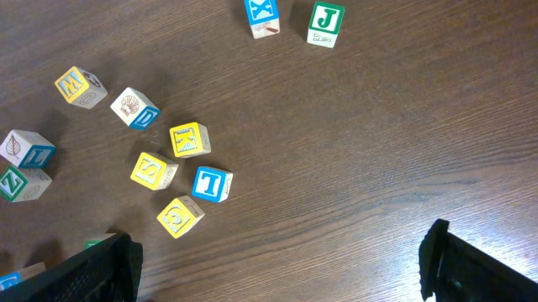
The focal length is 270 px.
Width-wise, the block at pixel <81, 88> comes in at 4.2 centimeters.
The cube at pixel <181, 214> appears at a camera distance of 27.2 centimeters.
Seen from the camera, the block at pixel <81, 88> lies at a depth of 29.1 centimeters.
